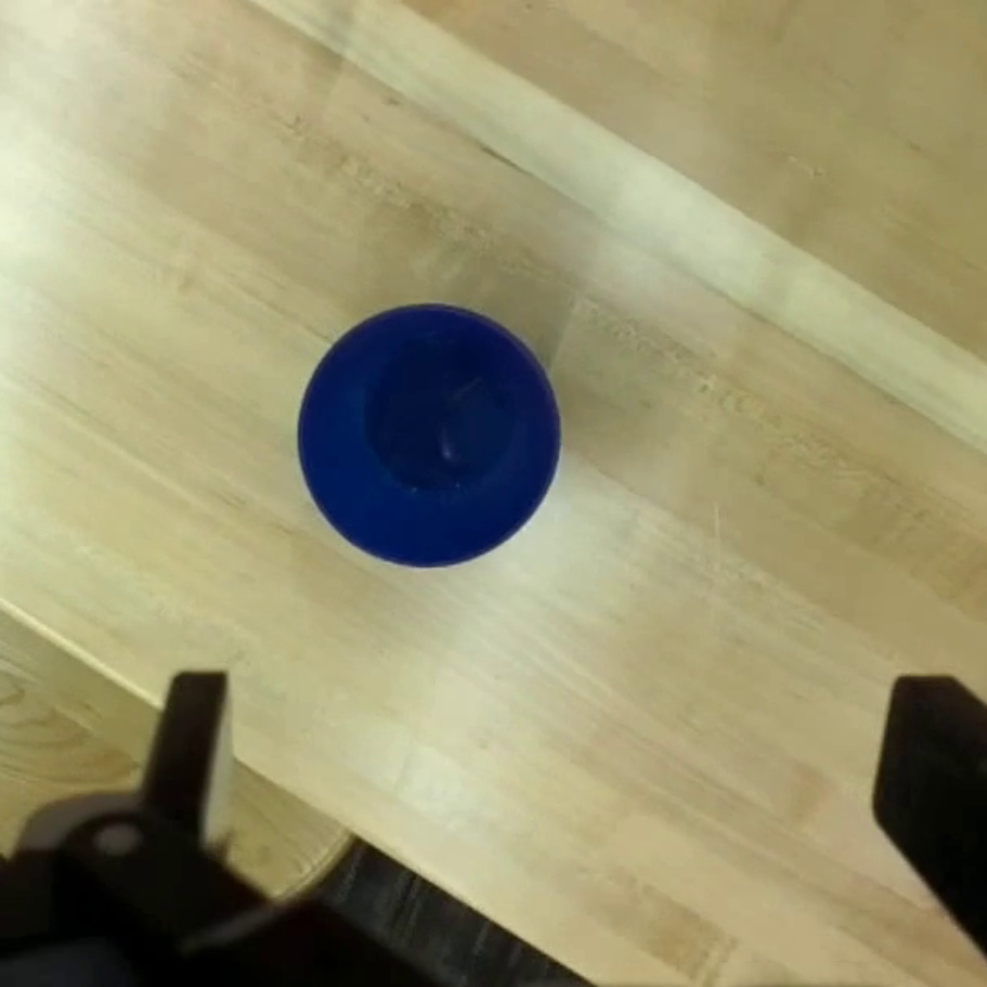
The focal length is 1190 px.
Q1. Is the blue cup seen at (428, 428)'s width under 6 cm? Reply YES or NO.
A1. NO

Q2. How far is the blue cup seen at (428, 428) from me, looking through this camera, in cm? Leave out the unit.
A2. 39.4

